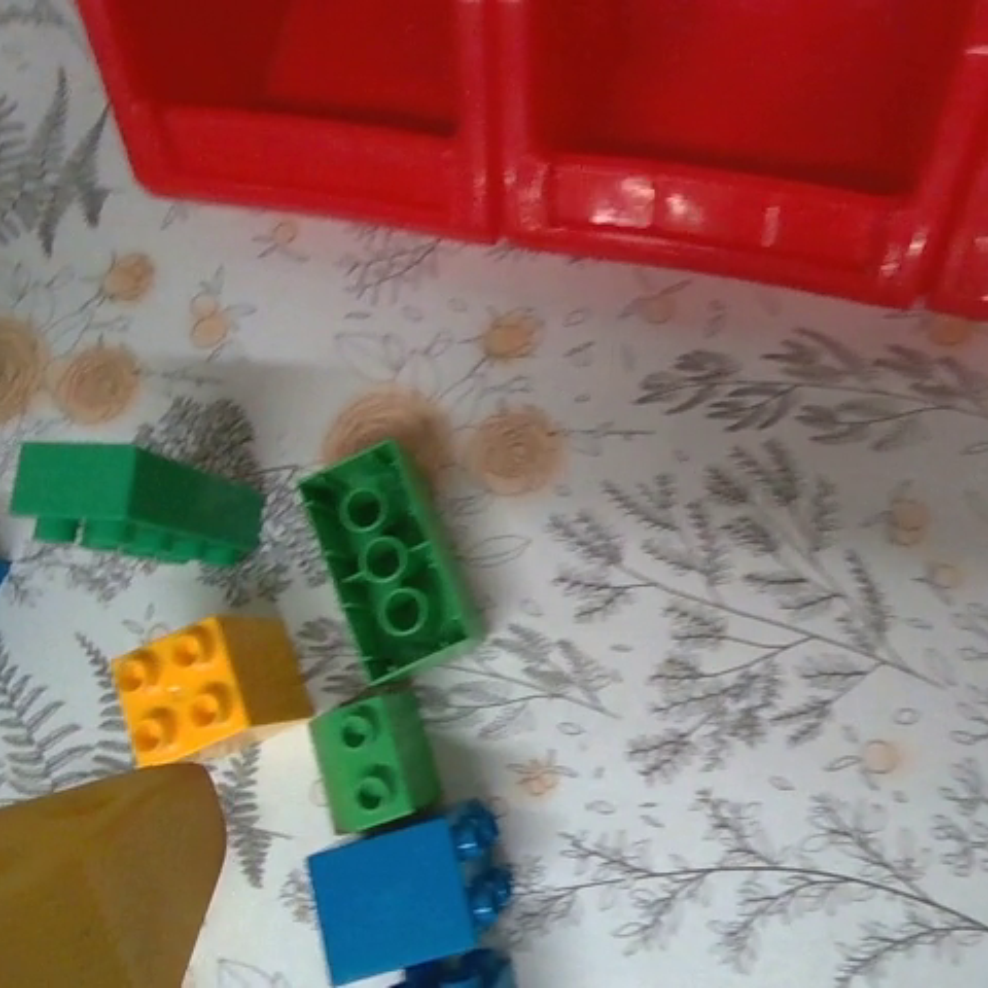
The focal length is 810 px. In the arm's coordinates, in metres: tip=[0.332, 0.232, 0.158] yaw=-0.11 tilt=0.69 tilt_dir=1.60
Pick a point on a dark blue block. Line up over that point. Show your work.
Dark blue block: at (406, 896)
Going straight down, the gripper lands at: (667, 738)
Gap right in the picture: about -0.065 m
Gap up in the picture: about -0.035 m
Picture right, in the arm's axes = (cos(yaw), sin(yaw)) = (cos(-0.11), sin(-0.11)) = (0.994, -0.110)
Picture up, in the arm's axes = (-sin(yaw), cos(yaw)) = (0.110, 0.994)
Move = gap right * picture right + gap up * picture up = -0.065 * (0.994, -0.110) + (-0.035) * (0.110, 0.994) = (-0.068, -0.028) m
Goal = tip + move = (0.332, 0.232) + (-0.068, -0.028) = (0.264, 0.204) m
Length of the move = sqrt((-0.068)^2 + (-0.028)^2) = 0.074 m
Already lined up (within 0.02 m)? 0.074 >= 0.02, so no
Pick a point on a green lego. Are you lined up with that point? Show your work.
Green lego: at (110, 495)
Going straight down, the gripper lands at: (667, 738)
Gap right in the picture: about -0.129 m
Gap up in the picture: about 0.061 m
Picture right, in the arm's axes = (cos(yaw), sin(yaw)) = (cos(-0.11), sin(-0.11)) = (0.994, -0.110)
Picture up, in the arm's axes = (-sin(yaw), cos(yaw)) = (0.110, 0.994)
Move = gap right * picture right + gap up * picture up = -0.129 * (0.994, -0.110) + 0.061 * (0.110, 0.994) = (-0.122, 0.075) m
Goal = tip + move = (0.332, 0.232) + (-0.122, 0.075) = (0.210, 0.307) m
Length of the move = sqrt((-0.122)^2 + 0.075^2) = 0.143 m
Lined up (within 0.02 m)? 0.143 >= 0.02, so no
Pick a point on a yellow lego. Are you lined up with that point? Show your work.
Yellow lego: at (206, 690)
Going straight down, the gripper lands at: (667, 738)
Gap right in the picture: about -0.116 m
Gap up in the picture: about 0.015 m
Picture right, in the arm's axes = (cos(yaw), sin(yaw)) = (cos(-0.11), sin(-0.11)) = (0.994, -0.110)
Picture up, in the arm's axes = (-sin(yaw), cos(yaw)) = (0.110, 0.994)
Move = gap right * picture right + gap up * picture up = -0.116 * (0.994, -0.110) + 0.015 * (0.110, 0.994) = (-0.114, 0.028) m
Goal = tip + move = (0.332, 0.232) + (-0.114, 0.028) = (0.218, 0.260) m
Length of the move = sqrt((-0.114)^2 + 0.028^2) = 0.117 m
Lined up (within 0.02 m)? 0.117 >= 0.02, so no
